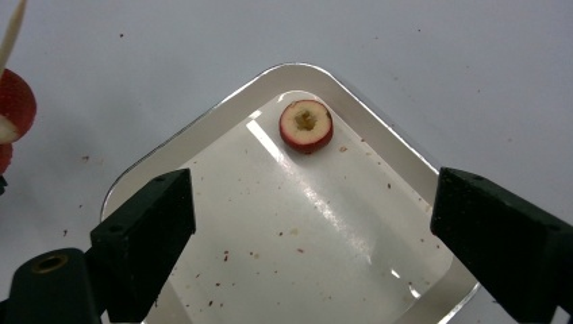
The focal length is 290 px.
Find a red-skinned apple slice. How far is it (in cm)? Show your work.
Position in the image: (304, 123)
Edge pixels: (280, 126), (333, 126)
Size in pixels = 333 - 280 = 53 px
Actual size ≈ 2.8 cm
Depth = focal length · actual size / size in pixels = 290 · 2.8 / 53 = 15.3 cm
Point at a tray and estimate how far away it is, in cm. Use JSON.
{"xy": [312, 250], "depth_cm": 14.9}
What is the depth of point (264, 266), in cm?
14.9
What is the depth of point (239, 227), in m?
0.157
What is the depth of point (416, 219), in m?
0.149
